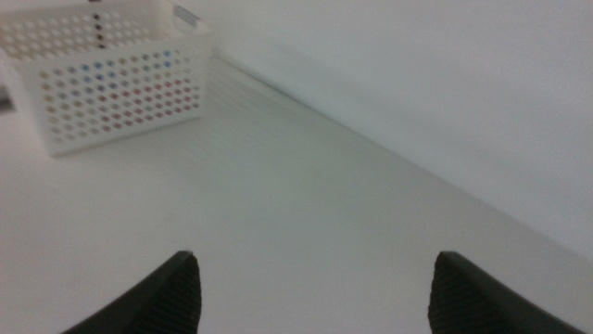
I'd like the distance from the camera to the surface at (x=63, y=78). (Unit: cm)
49.9 centimetres

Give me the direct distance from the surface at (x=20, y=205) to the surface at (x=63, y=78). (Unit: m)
0.157 metres

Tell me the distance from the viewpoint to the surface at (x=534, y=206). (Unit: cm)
56.7 centimetres

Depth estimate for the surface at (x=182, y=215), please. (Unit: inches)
20.3 inches

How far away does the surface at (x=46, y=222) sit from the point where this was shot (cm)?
48.0 centimetres

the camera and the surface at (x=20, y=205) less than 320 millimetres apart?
No

